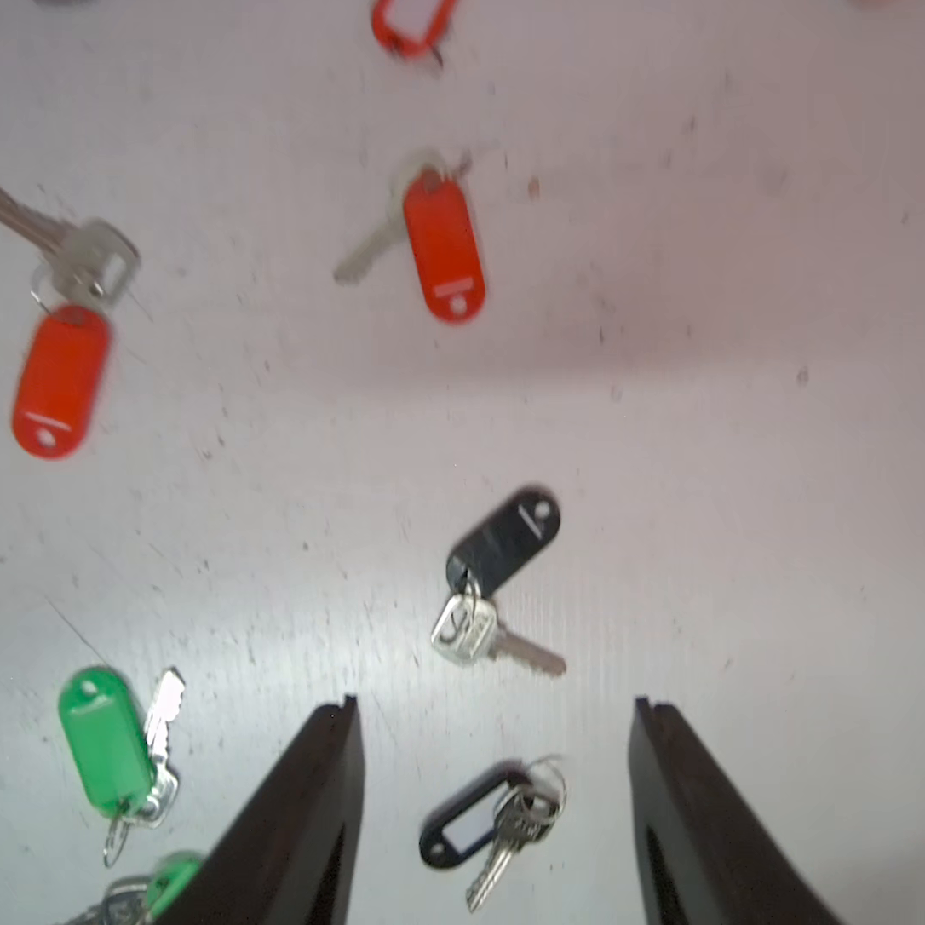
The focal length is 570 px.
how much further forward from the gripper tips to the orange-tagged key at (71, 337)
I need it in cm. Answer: Approximately 11.5 centimeters
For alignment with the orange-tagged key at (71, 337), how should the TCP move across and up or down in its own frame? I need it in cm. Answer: 14.5 centimeters left, 2.4 centimeters up
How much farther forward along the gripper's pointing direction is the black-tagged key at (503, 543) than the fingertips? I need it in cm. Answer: Approximately 11.1 centimeters
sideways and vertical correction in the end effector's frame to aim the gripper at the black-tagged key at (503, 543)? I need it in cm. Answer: 0.3 centimeters left, 5.0 centimeters down
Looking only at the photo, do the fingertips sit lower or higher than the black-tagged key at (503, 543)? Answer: Lower
